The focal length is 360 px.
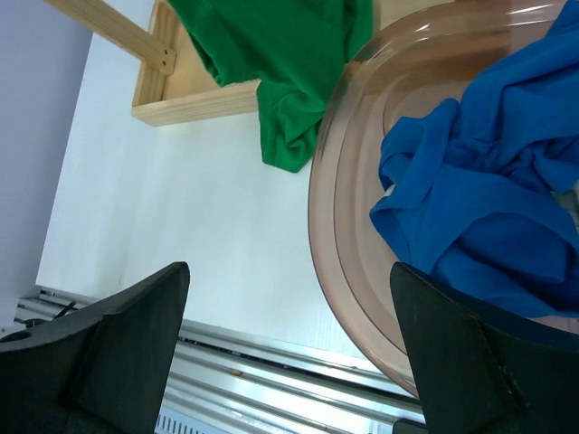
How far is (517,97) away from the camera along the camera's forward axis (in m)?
0.243

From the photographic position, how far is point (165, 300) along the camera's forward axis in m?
0.120

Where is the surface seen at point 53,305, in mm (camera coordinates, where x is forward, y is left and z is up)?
(723, 494, -174)

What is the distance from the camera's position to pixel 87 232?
701 mm

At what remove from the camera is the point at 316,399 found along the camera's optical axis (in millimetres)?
416

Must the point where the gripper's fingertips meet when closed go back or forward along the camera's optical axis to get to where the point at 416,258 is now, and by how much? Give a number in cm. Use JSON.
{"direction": "forward", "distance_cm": 15.3}

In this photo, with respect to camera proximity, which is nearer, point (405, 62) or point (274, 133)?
point (405, 62)

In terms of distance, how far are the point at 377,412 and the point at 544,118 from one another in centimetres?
32.1

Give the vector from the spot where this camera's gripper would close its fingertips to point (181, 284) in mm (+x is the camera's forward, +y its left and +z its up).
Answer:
(-11, 42, -5)

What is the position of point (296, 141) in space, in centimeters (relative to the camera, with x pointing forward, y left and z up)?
(47.6, -0.4, 10.7)

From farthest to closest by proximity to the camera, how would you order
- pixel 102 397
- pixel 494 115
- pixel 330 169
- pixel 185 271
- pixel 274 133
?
pixel 274 133 → pixel 330 169 → pixel 494 115 → pixel 185 271 → pixel 102 397

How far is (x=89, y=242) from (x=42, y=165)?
0.269 metres

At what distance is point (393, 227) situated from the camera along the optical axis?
349 millimetres

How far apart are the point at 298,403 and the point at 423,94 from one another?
389 mm

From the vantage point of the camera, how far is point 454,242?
27.5cm

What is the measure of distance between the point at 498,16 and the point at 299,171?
0.269 m

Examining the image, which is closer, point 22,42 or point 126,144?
point 126,144

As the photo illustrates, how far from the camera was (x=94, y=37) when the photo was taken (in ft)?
2.734

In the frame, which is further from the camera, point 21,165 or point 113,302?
point 21,165

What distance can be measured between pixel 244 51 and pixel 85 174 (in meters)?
0.613

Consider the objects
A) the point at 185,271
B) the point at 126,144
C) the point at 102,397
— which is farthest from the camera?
the point at 126,144

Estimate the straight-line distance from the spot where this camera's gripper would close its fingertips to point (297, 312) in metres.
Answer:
0.313

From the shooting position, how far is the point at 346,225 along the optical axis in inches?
14.12

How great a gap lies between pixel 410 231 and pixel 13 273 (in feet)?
2.789

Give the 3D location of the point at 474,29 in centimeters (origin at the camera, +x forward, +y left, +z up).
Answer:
(31.9, -16.5, 17.5)

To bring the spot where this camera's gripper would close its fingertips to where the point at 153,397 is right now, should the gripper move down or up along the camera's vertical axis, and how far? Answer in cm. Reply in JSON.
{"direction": "down", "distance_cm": 3.6}

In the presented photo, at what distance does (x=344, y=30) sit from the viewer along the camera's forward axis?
0.408 metres
